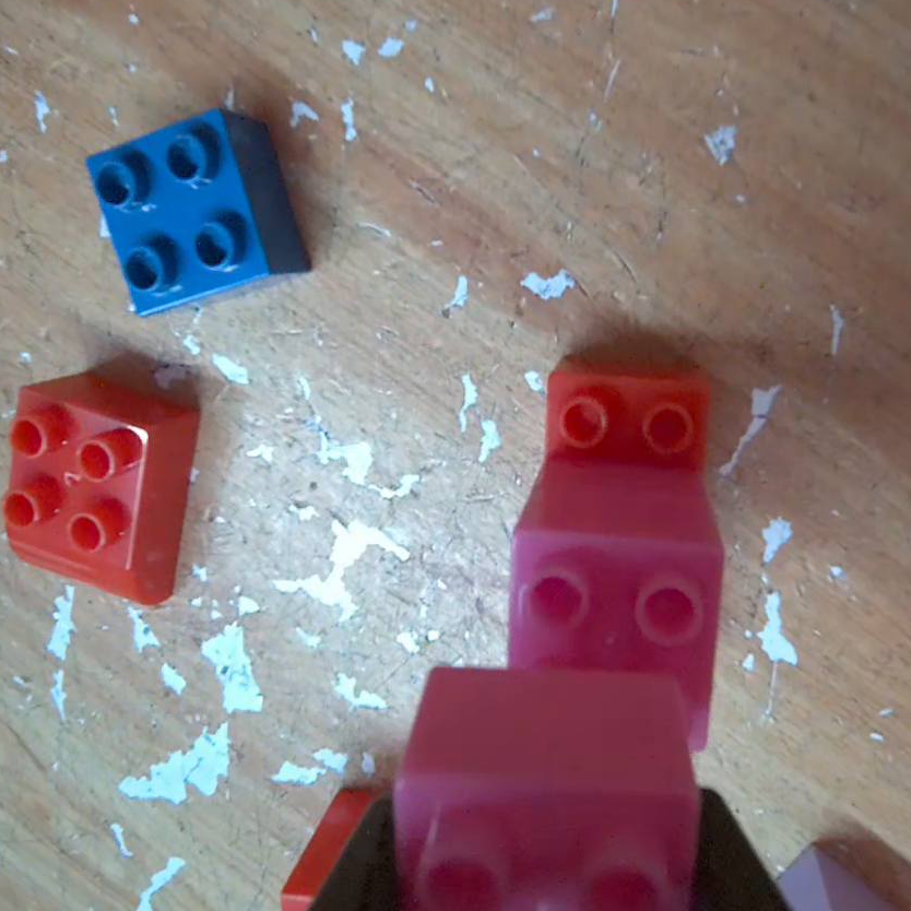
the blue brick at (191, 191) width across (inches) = 1.4
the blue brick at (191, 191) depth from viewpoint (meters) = 0.148
